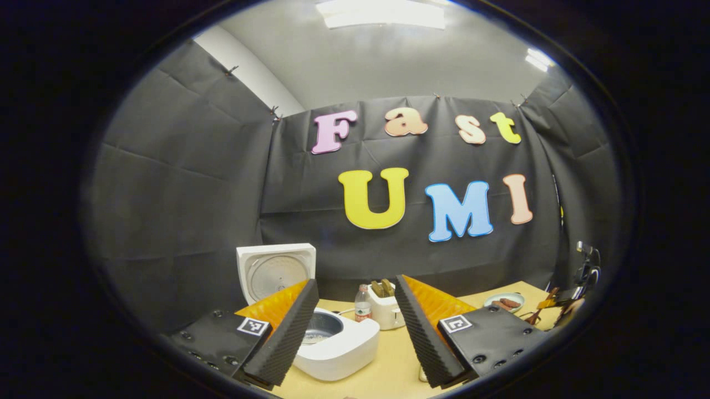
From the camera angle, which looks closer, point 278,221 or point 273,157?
point 278,221

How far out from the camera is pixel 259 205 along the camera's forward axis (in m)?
1.002

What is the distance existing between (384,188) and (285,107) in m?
2.413

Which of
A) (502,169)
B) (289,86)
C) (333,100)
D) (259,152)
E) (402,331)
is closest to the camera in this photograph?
(402,331)

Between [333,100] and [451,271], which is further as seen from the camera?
[333,100]

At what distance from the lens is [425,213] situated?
817 millimetres

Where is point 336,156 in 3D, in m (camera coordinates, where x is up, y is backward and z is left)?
(0.294, -0.966, 0.108)

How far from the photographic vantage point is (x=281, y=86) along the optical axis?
6.593 ft

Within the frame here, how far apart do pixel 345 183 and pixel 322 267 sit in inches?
20.15

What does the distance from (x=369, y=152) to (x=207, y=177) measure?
85.8cm

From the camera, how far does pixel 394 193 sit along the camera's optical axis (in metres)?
0.850

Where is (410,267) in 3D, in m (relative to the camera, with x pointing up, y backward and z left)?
(-0.359, -0.778, -0.265)

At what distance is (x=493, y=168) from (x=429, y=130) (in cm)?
45.9

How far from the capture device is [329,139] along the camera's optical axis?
100.9 centimetres

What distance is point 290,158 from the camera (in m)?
1.033

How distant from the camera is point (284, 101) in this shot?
2181mm

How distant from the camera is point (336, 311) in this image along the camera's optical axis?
707mm

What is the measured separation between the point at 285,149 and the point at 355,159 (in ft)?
1.631

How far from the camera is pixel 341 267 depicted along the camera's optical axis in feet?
2.750

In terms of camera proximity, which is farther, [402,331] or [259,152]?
[259,152]

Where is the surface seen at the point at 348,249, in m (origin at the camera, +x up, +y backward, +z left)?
(-0.267, -0.851, 0.037)

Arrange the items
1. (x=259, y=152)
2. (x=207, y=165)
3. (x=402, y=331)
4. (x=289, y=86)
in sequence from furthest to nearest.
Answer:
(x=289, y=86) > (x=259, y=152) > (x=207, y=165) > (x=402, y=331)

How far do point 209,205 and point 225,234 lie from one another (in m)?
0.185
